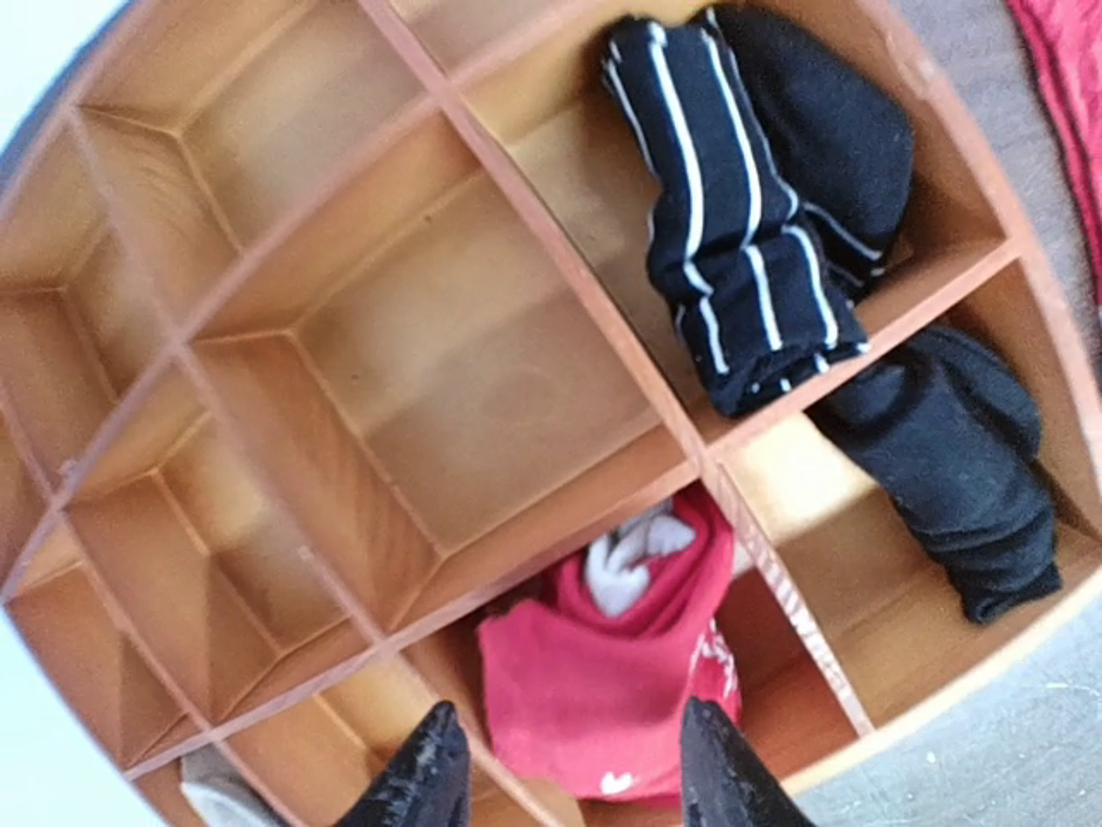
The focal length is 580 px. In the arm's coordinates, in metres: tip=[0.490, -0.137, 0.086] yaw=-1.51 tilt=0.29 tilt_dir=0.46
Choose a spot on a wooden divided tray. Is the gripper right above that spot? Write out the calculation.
Wooden divided tray: at (341, 360)
Spot straight below the gripper: (582, 679)
Gap right in the picture ≈ -0.075 m
Gap up in the picture ≈ 0.062 m
Picture right, in the arm's axes = (cos(yaw), sin(yaw)) = (cos(-1.51), sin(-1.51)) = (0.061, -0.998)
Picture up, in the arm's axes = (-sin(yaw), cos(yaw)) = (0.998, 0.061)
Move = gap right × picture right + gap up × picture up = -0.075 × (0.061, -0.998) + 0.062 × (0.998, 0.061) = (0.057, 0.079) m
New position = tip + move = (0.490, -0.137) + (0.057, 0.079) = (0.547, -0.058) m
Length of the move = √(0.057² + 0.079²) = 0.097 m
Lined up (within 0.02 m)? 0.097 ≥ 0.02, so no
